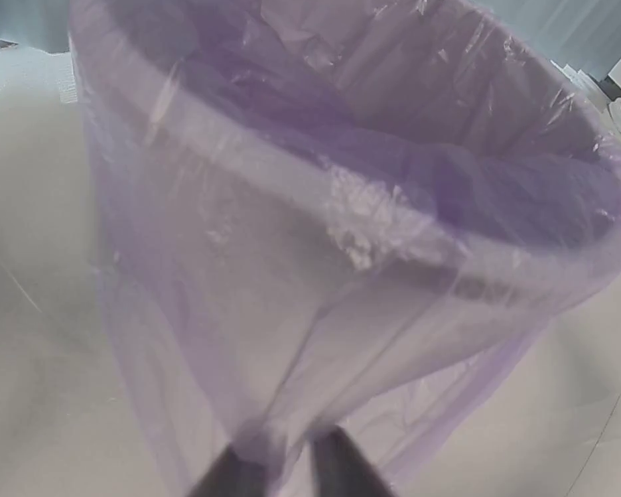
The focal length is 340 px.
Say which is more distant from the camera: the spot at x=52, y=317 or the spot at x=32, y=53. The spot at x=32, y=53
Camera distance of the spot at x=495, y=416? 306 mm
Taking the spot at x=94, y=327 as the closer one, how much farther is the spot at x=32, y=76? 89 mm
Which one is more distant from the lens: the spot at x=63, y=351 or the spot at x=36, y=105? The spot at x=36, y=105
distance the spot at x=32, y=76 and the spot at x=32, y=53 57 mm
